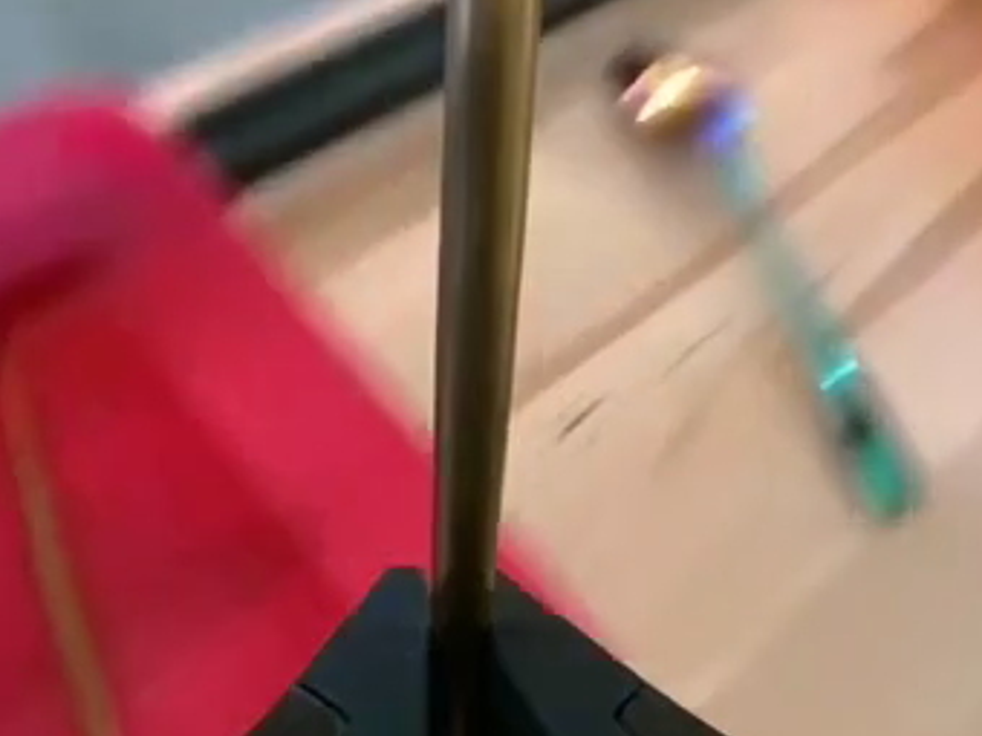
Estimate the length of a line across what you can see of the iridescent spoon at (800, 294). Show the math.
Real size ≈ 16.4 cm
Endpoints: (653, 52), (920, 491)
Size in pixels = sqrt((920 - 653)^2 + (491 - 52)^2) = 514 px
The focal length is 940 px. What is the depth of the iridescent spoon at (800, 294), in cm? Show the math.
Distance from the camera = focal length * real size / size in pixels = 940 * 16.4 / 514 = 30.0 cm
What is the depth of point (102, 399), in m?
0.234
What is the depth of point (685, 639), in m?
0.241
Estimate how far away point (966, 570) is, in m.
0.267
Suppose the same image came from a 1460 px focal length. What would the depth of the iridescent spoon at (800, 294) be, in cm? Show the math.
Distance from the camera = focal length * real size / size in pixels = 1460 * 16.4 / 514 = 46.6 cm
